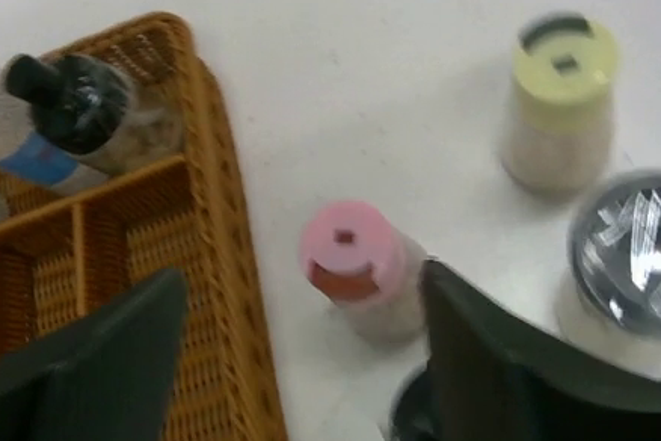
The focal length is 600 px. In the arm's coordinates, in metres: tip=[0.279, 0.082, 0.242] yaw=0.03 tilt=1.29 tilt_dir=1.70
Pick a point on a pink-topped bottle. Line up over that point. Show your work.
Pink-topped bottle: at (356, 257)
Where the gripper would land: (446, 374)
Error right in the picture ~ -0.019 m
Error up in the picture ~ 0.042 m
Picture right, in the arm's axes = (cos(yaw), sin(yaw)) = (cos(0.03), sin(0.03)) = (1.000, 0.030)
Picture up, in the arm's axes = (-sin(yaw), cos(yaw)) = (-0.030, 1.000)
Move = error right * picture right + error up * picture up = -0.019 * (1.000, 0.030) + 0.042 * (-0.030, 1.000) = (-0.020, 0.041) m
Target = tip + move = (0.279, 0.082) + (-0.020, 0.041) = (0.259, 0.123) m
Distance to move = sqrt((-0.020)**2 + 0.041**2) = 0.046 m
Lined up before moving (within 0.02 m)? 0.046 >= 0.02, so no
